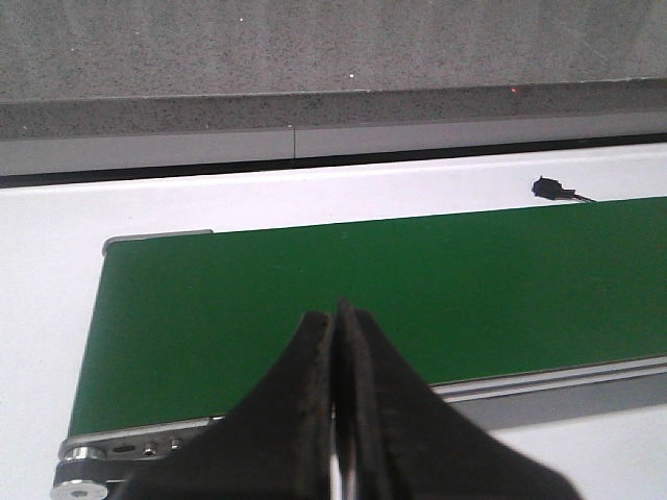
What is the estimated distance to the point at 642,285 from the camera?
1.220 feet

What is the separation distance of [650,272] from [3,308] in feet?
1.655

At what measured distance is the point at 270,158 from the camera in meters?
0.573

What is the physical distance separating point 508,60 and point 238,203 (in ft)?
1.127

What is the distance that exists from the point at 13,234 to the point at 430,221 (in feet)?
1.257

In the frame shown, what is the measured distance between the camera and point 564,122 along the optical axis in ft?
2.018

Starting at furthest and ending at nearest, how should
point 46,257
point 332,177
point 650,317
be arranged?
point 332,177
point 46,257
point 650,317

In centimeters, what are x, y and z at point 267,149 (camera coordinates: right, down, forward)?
(-7.4, -8.6, 56.3)

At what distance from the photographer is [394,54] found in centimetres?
58.7

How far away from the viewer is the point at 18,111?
0.478m

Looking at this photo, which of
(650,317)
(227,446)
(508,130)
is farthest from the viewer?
(508,130)

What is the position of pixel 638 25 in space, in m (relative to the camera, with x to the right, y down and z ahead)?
(0.403, -0.268, 0.683)

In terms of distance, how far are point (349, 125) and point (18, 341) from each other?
364mm

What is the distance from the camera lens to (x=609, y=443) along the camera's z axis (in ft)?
1.170

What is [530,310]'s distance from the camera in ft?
1.156

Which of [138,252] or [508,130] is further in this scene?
[508,130]

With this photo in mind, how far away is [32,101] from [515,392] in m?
0.474

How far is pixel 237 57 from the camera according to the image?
562mm

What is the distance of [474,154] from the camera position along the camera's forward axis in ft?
2.030

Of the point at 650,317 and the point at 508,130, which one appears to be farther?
the point at 508,130

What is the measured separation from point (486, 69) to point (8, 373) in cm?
52.8

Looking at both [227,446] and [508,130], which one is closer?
[227,446]

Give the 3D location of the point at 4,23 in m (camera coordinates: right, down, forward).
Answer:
(-0.385, -0.238, 0.600)
